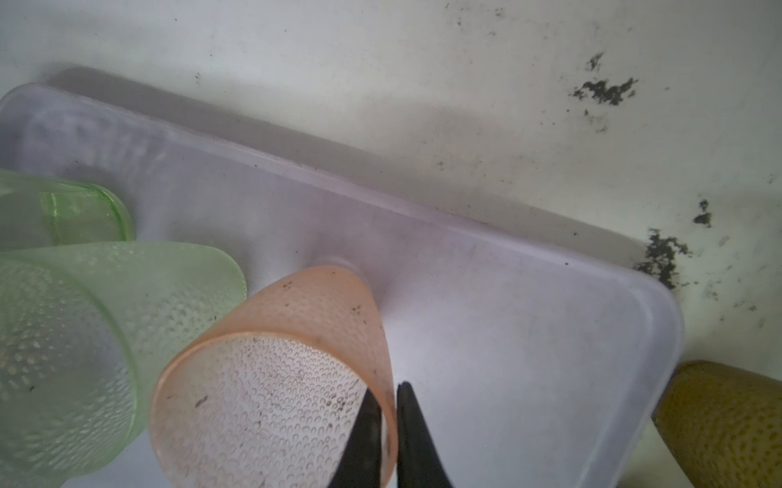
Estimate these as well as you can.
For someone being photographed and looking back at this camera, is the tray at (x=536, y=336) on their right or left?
left
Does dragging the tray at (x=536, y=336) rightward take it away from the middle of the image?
yes
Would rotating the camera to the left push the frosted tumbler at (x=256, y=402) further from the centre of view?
no
